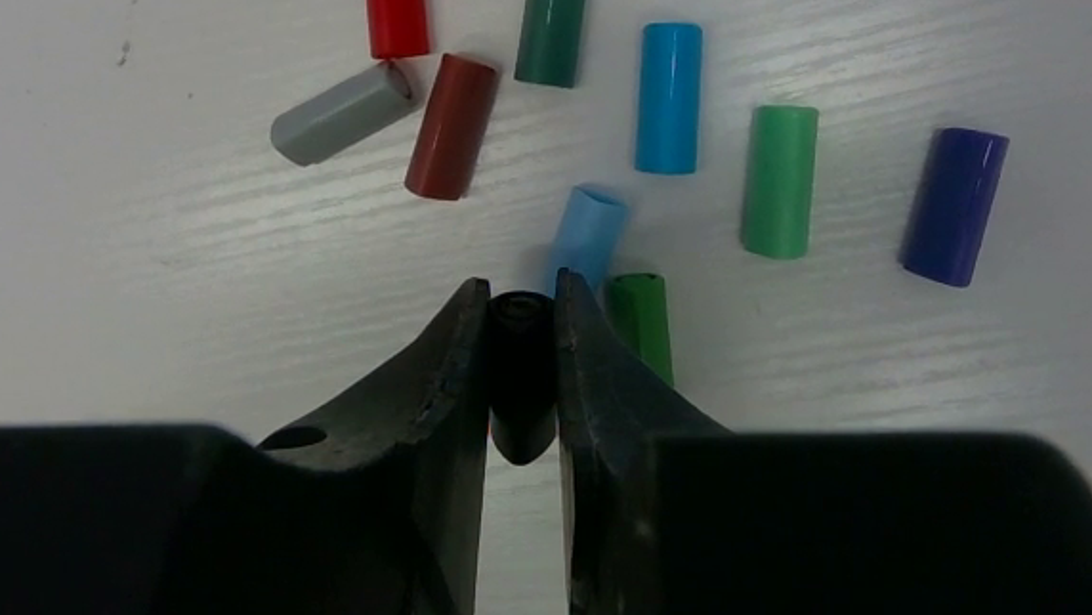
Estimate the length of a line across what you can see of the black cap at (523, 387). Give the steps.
Physical size ~ 3.3 cm
Edge pixels: (520, 291), (526, 464)
Size in the image = sqrt((526 - 520)**2 + (464 - 291)**2) = 173 px
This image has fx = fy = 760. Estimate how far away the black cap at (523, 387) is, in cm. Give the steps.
Depth = focal length * physical size / size in the image = 760 * 3.3 / 173 = 14.5 cm
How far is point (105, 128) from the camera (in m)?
0.179
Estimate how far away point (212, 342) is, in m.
0.181
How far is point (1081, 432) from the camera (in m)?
0.155
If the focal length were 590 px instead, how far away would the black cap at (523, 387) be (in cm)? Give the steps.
Depth = focal length * physical size / size in the image = 590 * 3.3 / 173 = 11.3 cm
